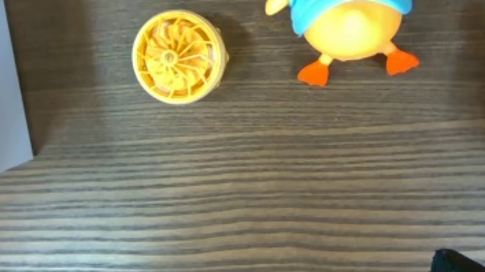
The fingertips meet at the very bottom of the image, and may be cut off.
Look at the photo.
horizontal and vertical gripper correction for the duck near 348,0	right by 57 millimeters and up by 31 millimeters
sideways alignment to the yellow toy wheel near 181,55	left by 21 millimeters
forward reach from fingertips to the yellow toy wheel near 181,55	158 millimeters
depth to the duck near 348,0	197 millimeters
